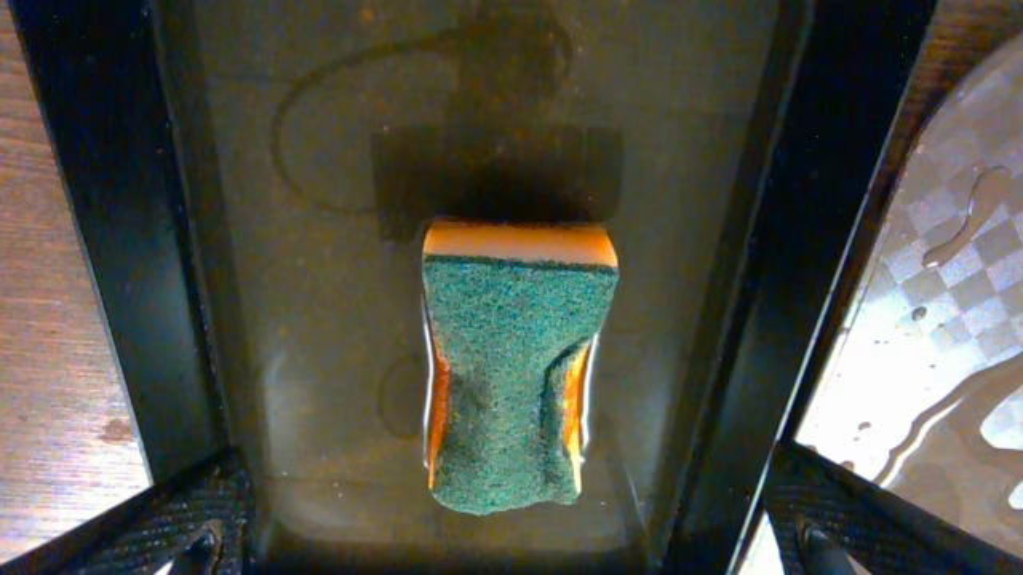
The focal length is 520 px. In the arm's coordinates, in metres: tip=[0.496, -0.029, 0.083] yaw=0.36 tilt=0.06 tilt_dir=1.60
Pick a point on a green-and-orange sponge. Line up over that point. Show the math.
Green-and-orange sponge: pixel (510, 384)
Where the gripper would land: (506, 334)
Offset right in the picture ≈ 0.001 m
Offset up in the picture ≈ -0.017 m
Picture right, in the arm's axes = (cos(yaw), sin(yaw)) = (cos(0.36), sin(0.36)) = (0.936, 0.352)
Picture up, in the arm's axes = (-sin(yaw), cos(yaw)) = (-0.352, 0.936)
Move = offset right × picture right + offset up × picture up = 0.001 × (0.936, 0.352) + (-0.017) × (-0.352, 0.936) = (0.007, -0.016) m
Goal = tip + move = (0.496, -0.029) + (0.007, -0.016) = (0.503, -0.045) m
Distance to move = √(0.007² + (-0.016)²) = 0.017 m
Lined up before the move (within 0.02 m)? 0.017 < 0.02, so yes
